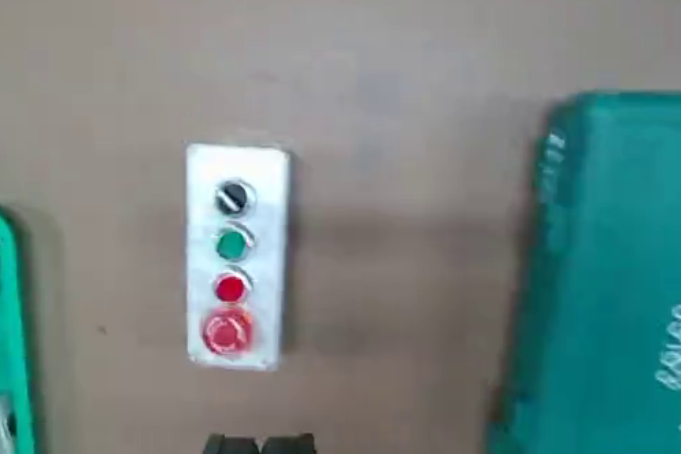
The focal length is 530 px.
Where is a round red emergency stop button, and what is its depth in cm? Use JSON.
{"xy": [228, 328], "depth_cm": 40.2}
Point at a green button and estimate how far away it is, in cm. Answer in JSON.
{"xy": [233, 246], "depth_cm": 38.8}
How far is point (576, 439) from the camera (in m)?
0.414
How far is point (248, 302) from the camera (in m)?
0.407
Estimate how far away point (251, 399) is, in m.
0.508
